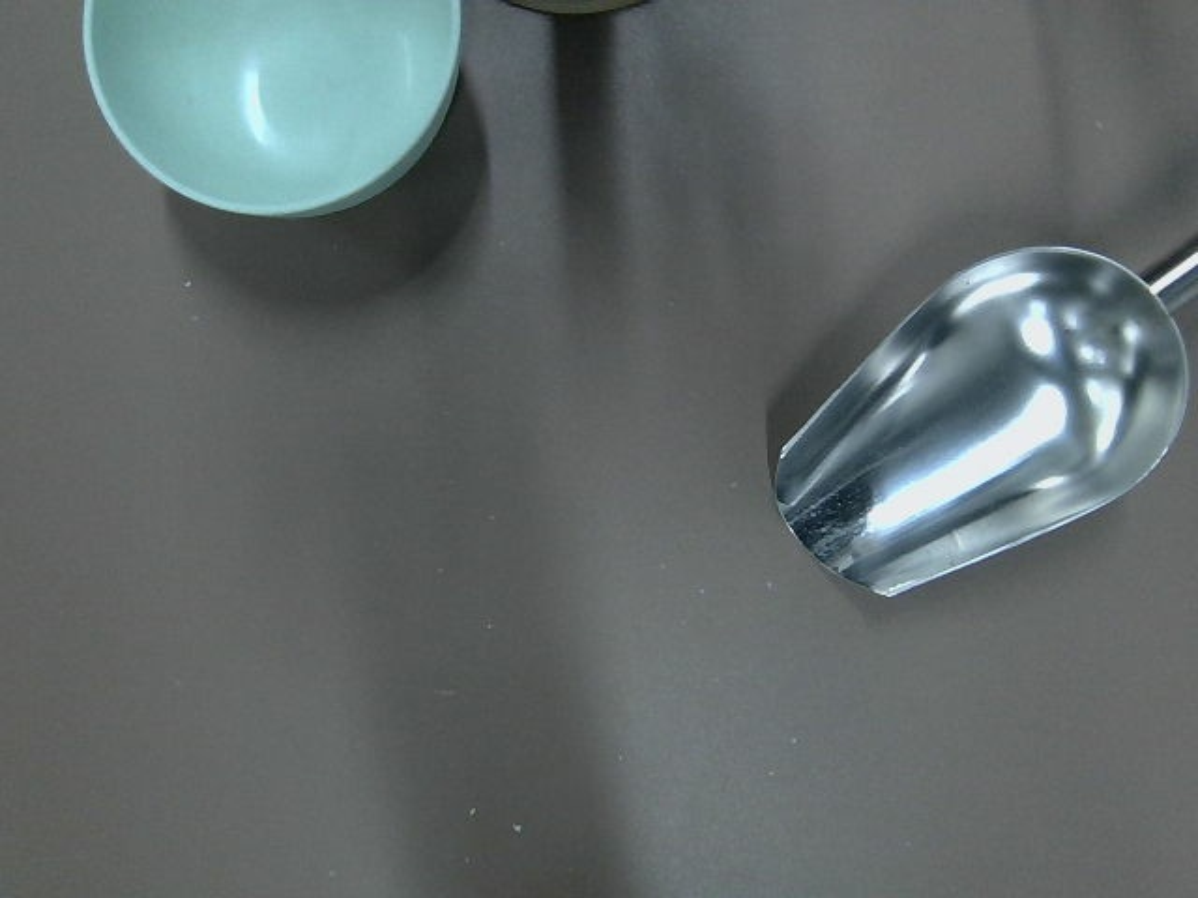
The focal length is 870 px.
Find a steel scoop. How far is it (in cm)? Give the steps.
Location: (1024, 397)
Opposite edges: (946, 283), (1052, 529)
Span in the image = sqrt((1052 - 946)^2 + (529 - 283)^2) = 268 px
True span ≈ 9.7 cm
Distance = focal length * true span / span in the image = 870 * 9.7 / 268 = 31.5 cm
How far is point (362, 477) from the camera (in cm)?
35.2
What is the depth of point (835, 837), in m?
0.345
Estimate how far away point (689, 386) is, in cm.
34.6
